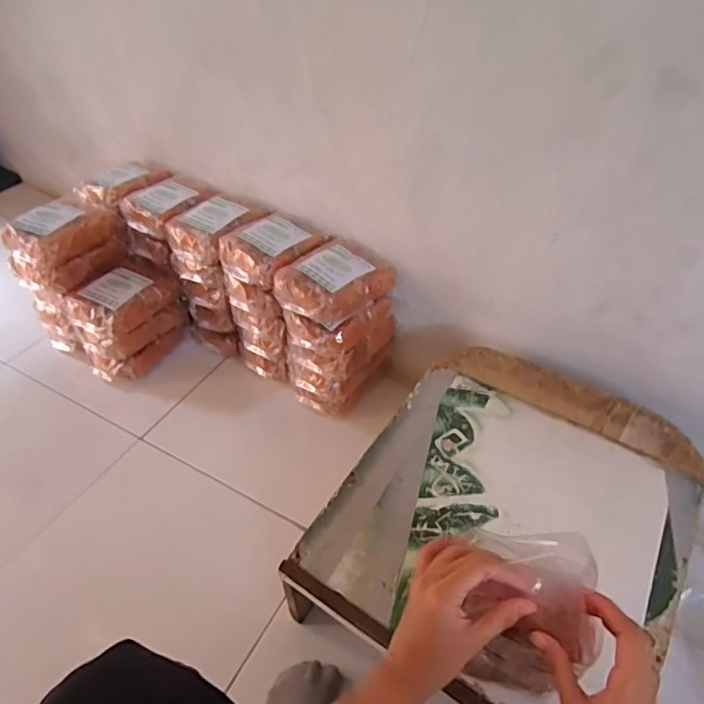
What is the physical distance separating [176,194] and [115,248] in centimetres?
16.9

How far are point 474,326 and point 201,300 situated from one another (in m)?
0.54

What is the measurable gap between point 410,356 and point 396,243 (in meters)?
0.24

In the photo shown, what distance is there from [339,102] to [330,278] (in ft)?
0.88

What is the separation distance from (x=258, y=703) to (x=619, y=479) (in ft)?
1.80

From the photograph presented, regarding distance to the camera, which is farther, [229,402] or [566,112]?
[229,402]

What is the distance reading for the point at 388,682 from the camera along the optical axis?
366 millimetres

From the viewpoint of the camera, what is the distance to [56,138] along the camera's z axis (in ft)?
4.80

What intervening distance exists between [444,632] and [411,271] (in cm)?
60.6

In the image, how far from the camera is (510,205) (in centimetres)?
70.6

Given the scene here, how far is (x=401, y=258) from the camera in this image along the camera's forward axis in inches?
34.47

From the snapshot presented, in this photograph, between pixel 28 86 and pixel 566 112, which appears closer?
pixel 566 112

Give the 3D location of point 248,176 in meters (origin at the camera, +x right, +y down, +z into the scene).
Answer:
(-0.210, -0.355, 1.039)

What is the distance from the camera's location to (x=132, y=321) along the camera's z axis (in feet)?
3.22

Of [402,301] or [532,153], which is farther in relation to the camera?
[402,301]

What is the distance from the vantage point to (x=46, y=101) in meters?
1.40

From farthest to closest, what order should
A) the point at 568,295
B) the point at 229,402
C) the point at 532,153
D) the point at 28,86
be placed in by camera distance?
1. the point at 28,86
2. the point at 229,402
3. the point at 568,295
4. the point at 532,153

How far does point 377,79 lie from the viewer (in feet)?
2.36

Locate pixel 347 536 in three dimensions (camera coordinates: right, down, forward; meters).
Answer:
(-0.006, 0.231, 0.644)

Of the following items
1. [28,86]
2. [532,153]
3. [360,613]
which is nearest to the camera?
[360,613]

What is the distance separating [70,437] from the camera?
3.096 feet

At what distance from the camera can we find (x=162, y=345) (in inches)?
42.27

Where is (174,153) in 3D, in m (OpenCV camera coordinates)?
(-0.389, -0.436, 1.122)
